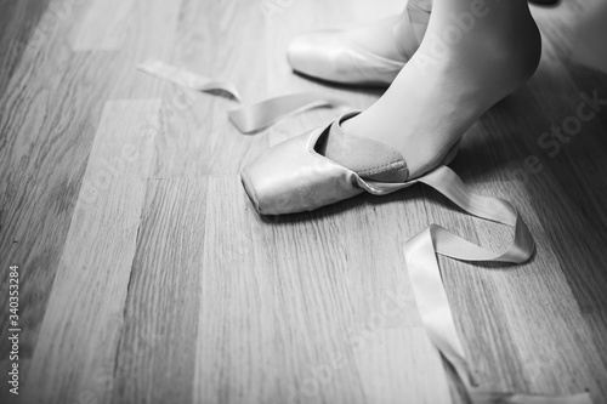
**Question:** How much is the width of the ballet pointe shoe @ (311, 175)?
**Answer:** 6.5 centimetres

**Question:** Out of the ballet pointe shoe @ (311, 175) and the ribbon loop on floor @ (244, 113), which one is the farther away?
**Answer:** the ribbon loop on floor

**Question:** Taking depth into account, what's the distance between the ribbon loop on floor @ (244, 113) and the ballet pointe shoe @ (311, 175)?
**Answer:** 14.1 centimetres

